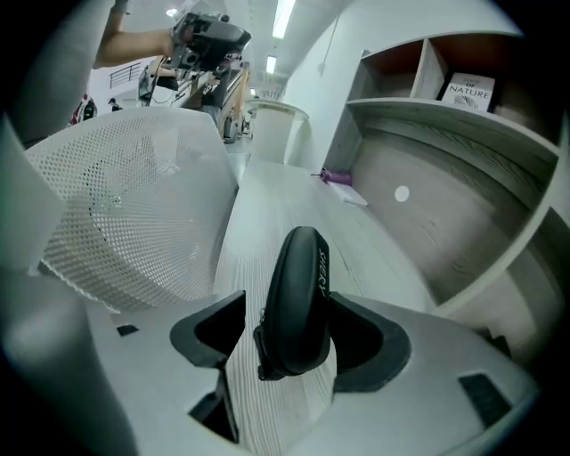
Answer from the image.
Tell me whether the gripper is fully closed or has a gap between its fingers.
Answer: The gripper isn't fully closed; its fingers are apart, with a black case between them.
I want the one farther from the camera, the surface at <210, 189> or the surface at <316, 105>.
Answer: surface at <316, 105>
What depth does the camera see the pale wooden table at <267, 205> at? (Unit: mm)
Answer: 306
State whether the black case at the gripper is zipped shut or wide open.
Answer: Zipped shut
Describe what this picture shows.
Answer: A fisheye wrist-camera view shows a gripper with a black case between its fingers above a pale wooden desk, with a white mesh chair on the left and shelves holding a book on the right.
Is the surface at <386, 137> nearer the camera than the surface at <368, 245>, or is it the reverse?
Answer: surface at <368, 245>
